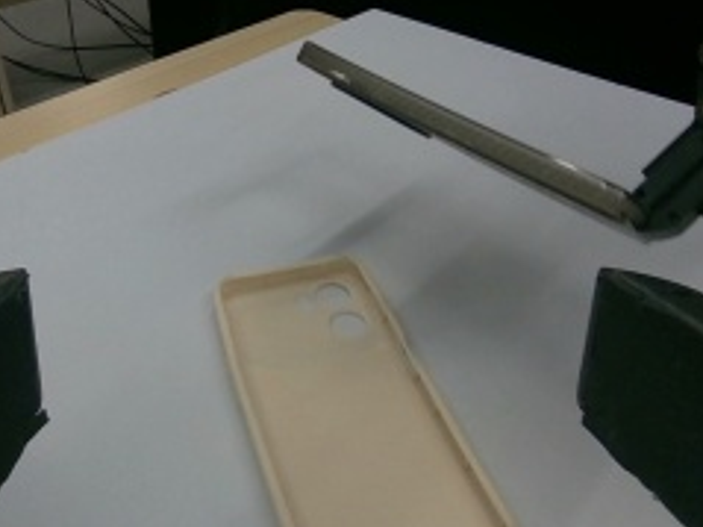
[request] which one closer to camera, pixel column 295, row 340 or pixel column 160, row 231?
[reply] Pixel column 295, row 340.
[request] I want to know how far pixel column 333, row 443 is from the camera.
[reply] About 272mm.
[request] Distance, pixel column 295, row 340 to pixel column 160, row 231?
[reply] About 116mm.
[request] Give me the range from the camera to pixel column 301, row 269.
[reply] About 341mm.
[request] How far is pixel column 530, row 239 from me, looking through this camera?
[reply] About 394mm.
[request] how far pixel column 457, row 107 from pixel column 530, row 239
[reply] About 155mm.
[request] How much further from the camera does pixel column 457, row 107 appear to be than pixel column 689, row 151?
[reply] About 251mm.
